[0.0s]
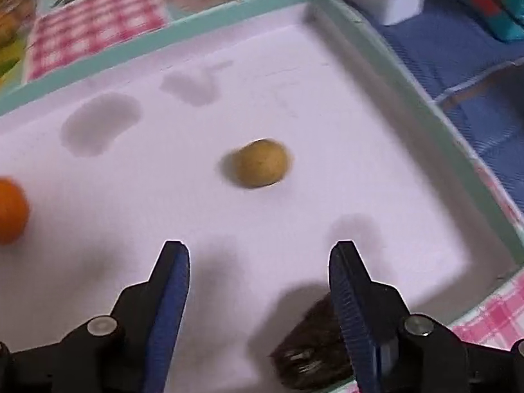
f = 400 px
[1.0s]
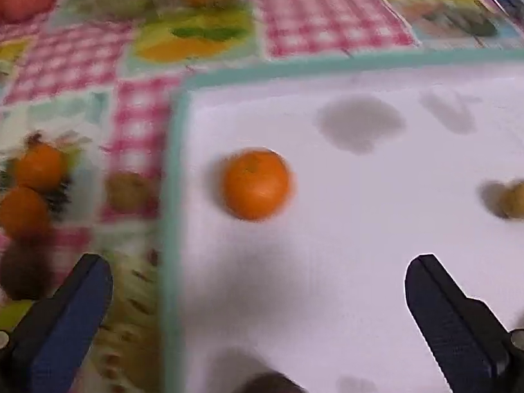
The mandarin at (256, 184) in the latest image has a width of 4.0 cm.
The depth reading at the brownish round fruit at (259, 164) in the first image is 19.9 cm.
